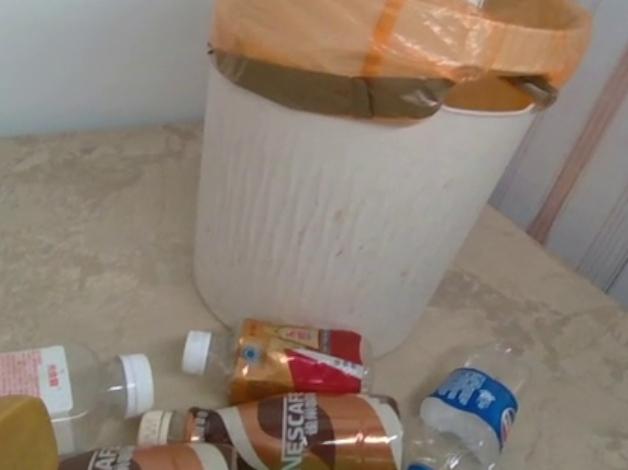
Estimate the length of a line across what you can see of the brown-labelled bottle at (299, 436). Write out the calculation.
True size ≈ 16.2 cm
Endpoints: (140, 432), (402, 440)
Size in the image = √((402 - 140)² + (440 - 432)²) = 262 px
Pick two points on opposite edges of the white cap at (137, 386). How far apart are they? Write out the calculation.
True size ≈ 3.7 cm
Endpoints: (134, 353), (140, 412)
Size in the image = √((140 - 134)² + (412 - 353)²) = 59 px
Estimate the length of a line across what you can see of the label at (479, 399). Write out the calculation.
True size ≈ 5.5 cm
Endpoints: (448, 379), (512, 422)
Size in the image = √((512 - 448)² + (422 - 379)²) = 77 px
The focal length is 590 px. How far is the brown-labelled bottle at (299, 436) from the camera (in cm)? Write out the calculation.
Distance from the camera = focal length × true size / size in the image = 590 × 16.2 / 262 = 36.5 cm
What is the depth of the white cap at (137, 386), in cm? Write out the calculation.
Distance from the camera = focal length × true size / size in the image = 590 × 3.7 / 59 = 37.0 cm
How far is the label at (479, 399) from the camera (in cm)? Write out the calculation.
Distance from the camera = focal length × true size / size in the image = 590 × 5.5 / 77 = 42.1 cm
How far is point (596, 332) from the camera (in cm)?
62.4
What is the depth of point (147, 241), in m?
0.552
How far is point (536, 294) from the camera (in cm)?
65.0
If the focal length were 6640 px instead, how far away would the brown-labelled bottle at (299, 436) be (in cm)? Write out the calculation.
Distance from the camera = focal length × true size / size in the image = 6640 × 16.2 / 262 = 410.6 cm
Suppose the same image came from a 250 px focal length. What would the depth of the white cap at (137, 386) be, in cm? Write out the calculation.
Distance from the camera = focal length × true size / size in the image = 250 × 3.7 / 59 = 15.7 cm
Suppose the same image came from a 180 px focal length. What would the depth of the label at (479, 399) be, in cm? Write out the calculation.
Distance from the camera = focal length × true size / size in the image = 180 × 5.5 / 77 = 12.9 cm
